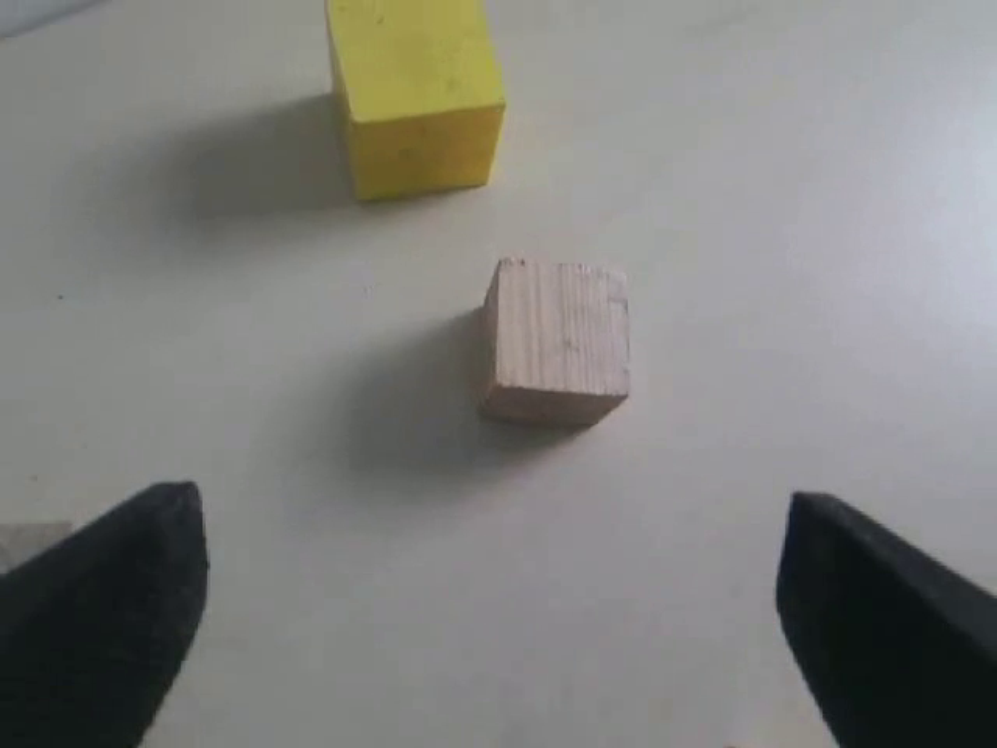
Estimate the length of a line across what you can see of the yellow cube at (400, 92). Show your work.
Actual span ≈ 6.2 cm
Edge pixels: (340, 101), (500, 79)
Apparent span = √((500 - 340)² + (101 - 79)²) = 162 px
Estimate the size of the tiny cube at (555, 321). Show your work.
Actual span ≈ 6.6 cm
Edge pixels: (554, 426), (557, 264)
Apparent span = √((557 - 554)² + (426 - 264)²) = 162 px
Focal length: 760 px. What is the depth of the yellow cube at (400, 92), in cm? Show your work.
Depth = focal length × actual span / apparent span = 760 × 6.2 / 162 = 29.1 cm
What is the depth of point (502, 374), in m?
0.270
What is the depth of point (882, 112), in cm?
39.8
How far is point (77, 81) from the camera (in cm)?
33.7
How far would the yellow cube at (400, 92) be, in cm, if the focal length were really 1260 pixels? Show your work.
Depth = focal length × actual span / apparent span = 1260 × 6.2 / 162 = 48.2 cm
